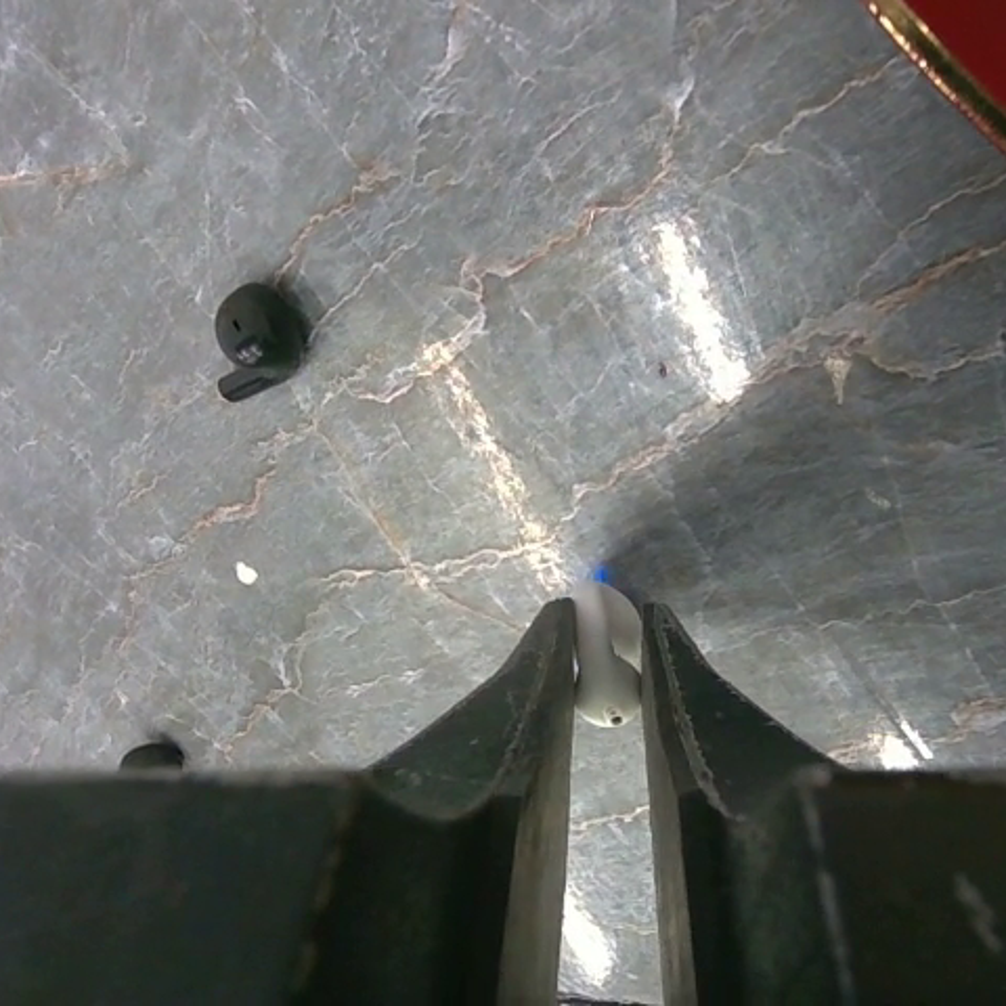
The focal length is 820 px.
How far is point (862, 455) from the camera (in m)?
0.13
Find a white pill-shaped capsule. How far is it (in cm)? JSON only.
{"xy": [608, 619], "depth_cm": 14.9}
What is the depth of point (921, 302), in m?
0.12
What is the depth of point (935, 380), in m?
0.12
